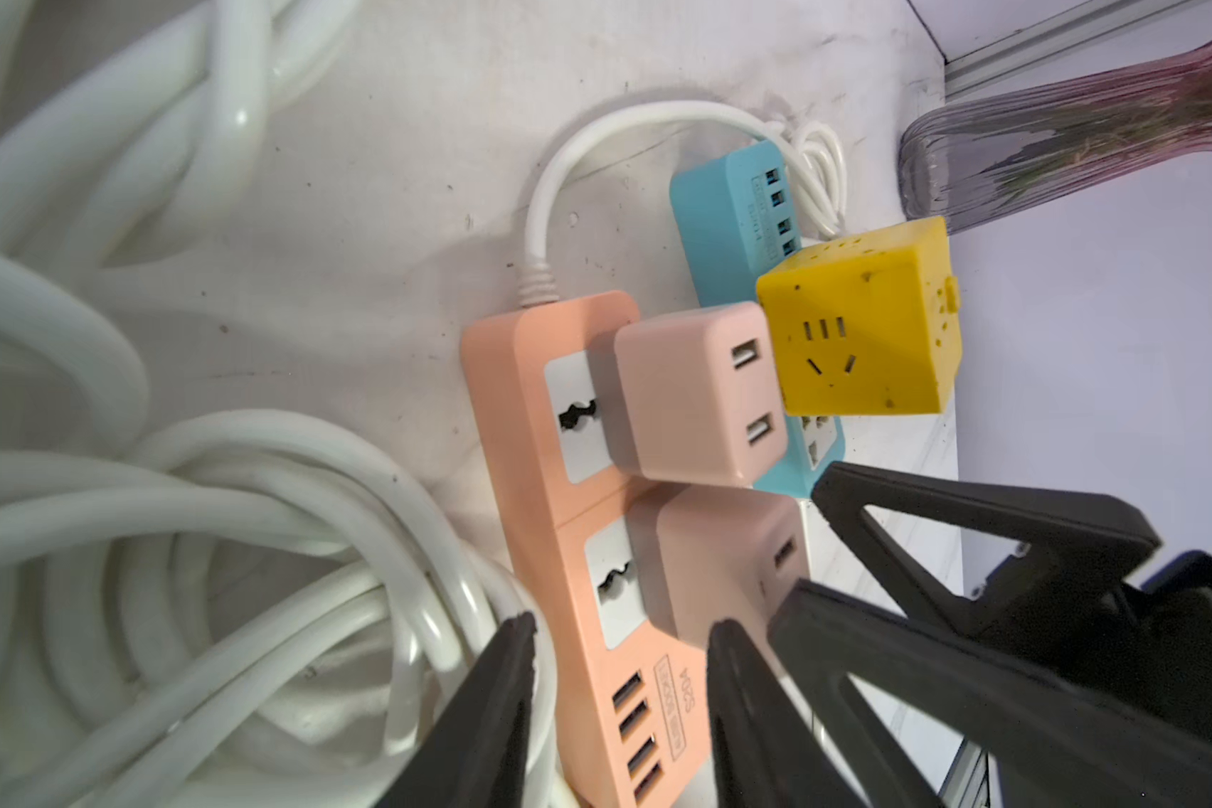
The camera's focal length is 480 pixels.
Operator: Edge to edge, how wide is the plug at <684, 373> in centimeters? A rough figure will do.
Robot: The width across the plug at <684, 373> works out to 5 cm.
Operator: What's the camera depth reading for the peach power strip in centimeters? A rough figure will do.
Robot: The distance from the camera to the peach power strip is 15 cm.
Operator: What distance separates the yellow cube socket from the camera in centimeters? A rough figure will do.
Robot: From the lens, the yellow cube socket is about 18 cm away.
